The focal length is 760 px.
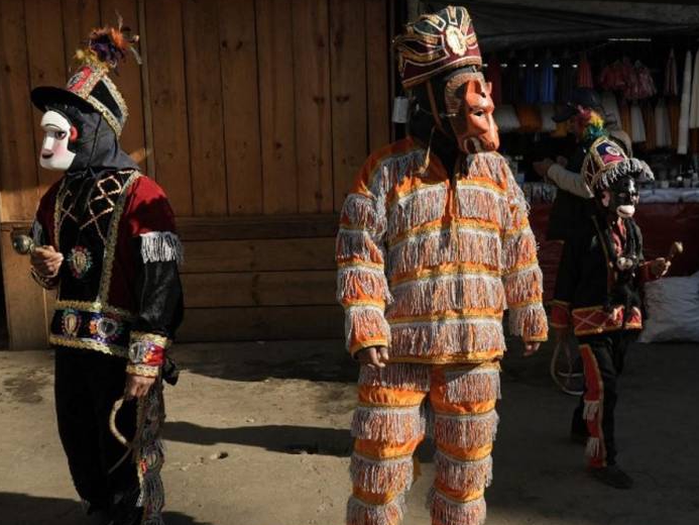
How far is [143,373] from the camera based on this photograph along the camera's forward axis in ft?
9.02

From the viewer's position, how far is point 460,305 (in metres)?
2.64

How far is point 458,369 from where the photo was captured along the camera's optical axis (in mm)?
2701

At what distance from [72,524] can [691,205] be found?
5397mm

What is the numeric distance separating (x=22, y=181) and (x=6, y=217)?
31 cm

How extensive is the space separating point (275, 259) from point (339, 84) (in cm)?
150

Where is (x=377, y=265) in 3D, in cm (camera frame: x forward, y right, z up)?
(262, 10, -1)

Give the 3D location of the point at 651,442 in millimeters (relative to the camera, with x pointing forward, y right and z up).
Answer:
(4180, 1669, -996)

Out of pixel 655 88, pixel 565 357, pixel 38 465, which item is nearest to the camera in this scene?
pixel 38 465

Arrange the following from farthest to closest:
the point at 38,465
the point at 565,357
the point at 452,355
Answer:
the point at 565,357 → the point at 38,465 → the point at 452,355

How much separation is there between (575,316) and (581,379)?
1.50 meters

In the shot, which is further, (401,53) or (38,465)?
(38,465)

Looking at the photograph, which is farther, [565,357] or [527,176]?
[527,176]

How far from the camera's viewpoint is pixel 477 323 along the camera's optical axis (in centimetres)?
265

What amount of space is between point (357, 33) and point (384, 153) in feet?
12.1

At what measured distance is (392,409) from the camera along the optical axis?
2657mm

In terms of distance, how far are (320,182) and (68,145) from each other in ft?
11.2

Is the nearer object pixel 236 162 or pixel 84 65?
pixel 84 65

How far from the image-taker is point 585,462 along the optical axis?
12.9 ft

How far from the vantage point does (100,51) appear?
9.87 feet

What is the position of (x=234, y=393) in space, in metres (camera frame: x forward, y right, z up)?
(5.14, -0.77, -0.87)

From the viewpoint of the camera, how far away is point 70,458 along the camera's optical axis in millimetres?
3056

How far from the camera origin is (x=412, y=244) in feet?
8.63
